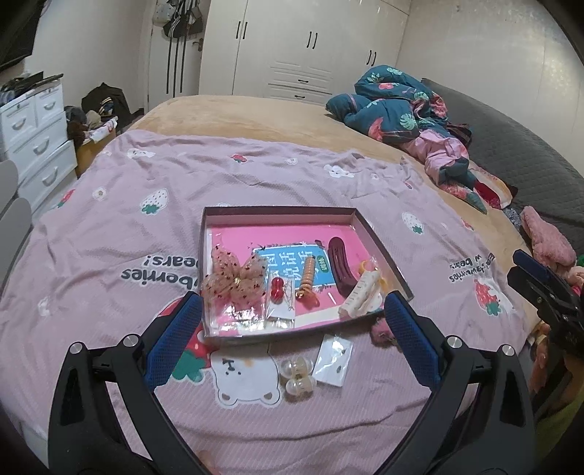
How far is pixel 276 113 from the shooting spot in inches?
44.17

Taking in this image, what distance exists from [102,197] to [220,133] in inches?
20.23

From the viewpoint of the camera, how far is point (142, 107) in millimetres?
2335

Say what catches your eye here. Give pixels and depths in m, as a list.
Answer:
- pink bedspread (110, 227): 0.306 m

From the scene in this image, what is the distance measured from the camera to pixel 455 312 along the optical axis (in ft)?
1.061

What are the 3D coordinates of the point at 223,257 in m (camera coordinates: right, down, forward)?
(-0.095, 0.035, 0.305)

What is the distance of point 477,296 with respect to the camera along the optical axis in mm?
363

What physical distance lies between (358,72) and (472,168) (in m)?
1.937

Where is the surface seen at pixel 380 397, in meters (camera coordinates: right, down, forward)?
(0.113, 0.209, 0.213)

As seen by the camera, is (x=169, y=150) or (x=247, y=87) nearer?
(x=169, y=150)

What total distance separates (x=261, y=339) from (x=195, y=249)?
0.173m

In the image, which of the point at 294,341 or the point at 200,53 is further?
the point at 200,53

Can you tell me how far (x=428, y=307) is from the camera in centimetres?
33.4

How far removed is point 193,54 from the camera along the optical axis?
205.8cm

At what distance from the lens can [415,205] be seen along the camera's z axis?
22.98 inches

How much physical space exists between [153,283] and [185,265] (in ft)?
0.187

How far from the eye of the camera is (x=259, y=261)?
31.5 cm

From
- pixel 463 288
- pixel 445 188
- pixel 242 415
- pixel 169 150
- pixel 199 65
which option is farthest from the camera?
pixel 199 65
